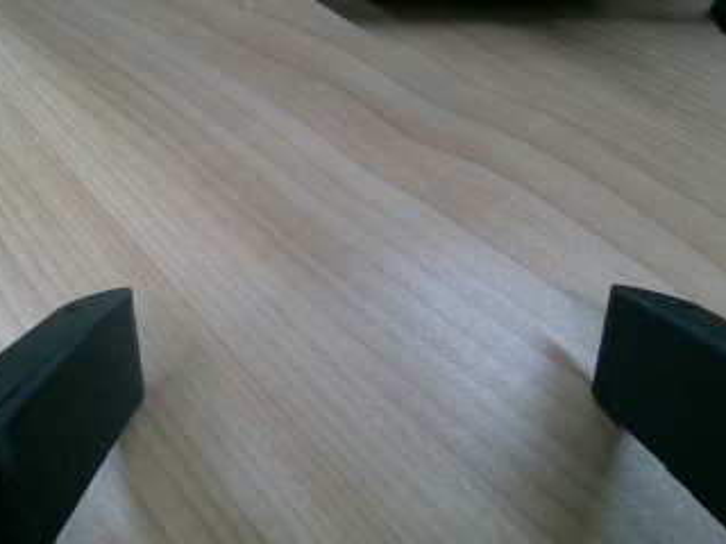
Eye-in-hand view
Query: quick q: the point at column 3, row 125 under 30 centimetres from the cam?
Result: yes
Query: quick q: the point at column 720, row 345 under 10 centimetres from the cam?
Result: yes
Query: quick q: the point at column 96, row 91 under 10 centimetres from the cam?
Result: no
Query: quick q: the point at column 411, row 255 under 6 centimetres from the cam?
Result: no
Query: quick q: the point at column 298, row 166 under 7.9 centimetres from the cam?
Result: no
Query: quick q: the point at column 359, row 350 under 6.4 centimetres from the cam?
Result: no
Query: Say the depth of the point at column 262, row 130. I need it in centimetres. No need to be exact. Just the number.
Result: 15
